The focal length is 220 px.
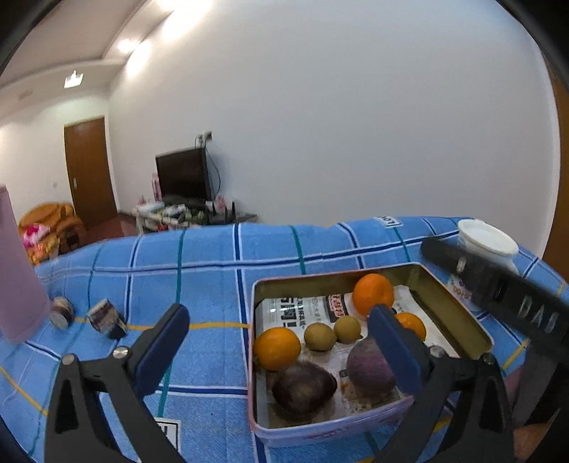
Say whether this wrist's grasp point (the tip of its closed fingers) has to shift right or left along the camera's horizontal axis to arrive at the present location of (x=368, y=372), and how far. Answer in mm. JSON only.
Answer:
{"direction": "right", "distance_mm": 63}

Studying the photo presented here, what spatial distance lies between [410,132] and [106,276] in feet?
4.17

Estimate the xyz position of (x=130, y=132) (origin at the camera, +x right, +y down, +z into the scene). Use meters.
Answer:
(-2.125, -1.596, 2.291)

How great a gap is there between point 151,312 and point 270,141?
1331mm

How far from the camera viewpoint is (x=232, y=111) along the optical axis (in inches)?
53.66

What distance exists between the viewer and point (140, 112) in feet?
6.56

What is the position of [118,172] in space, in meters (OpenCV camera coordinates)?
(-2.822, -1.254, 2.941)

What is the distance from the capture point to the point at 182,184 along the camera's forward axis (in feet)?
5.76

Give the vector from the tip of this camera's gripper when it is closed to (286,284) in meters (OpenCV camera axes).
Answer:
(0.009, 0.008, 0.097)

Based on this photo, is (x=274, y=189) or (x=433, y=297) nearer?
(x=433, y=297)

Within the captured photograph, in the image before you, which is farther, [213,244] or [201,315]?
[213,244]

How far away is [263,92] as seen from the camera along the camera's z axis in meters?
1.18

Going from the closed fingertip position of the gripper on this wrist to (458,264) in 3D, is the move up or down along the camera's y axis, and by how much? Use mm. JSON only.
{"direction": "up", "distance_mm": 24}

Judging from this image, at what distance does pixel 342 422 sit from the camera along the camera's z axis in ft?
0.29

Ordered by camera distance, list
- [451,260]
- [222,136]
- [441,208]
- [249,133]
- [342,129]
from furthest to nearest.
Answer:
[222,136], [249,133], [342,129], [441,208], [451,260]

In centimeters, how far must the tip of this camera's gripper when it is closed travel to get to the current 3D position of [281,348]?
5.8

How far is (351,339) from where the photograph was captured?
187 mm

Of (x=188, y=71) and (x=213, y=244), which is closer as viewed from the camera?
(x=213, y=244)

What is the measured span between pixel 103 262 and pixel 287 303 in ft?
0.93

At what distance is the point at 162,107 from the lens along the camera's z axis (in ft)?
5.73

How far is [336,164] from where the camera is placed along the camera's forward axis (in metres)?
1.16

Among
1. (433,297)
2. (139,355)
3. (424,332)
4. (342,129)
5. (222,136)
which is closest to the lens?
(139,355)

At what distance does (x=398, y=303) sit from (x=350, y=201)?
3.452ft

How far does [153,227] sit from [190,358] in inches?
84.66

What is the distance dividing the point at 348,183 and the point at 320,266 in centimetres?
102.9

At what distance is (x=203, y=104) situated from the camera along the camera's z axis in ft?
4.82

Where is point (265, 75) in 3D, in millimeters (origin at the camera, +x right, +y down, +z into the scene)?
(-86, -1112, 1122)
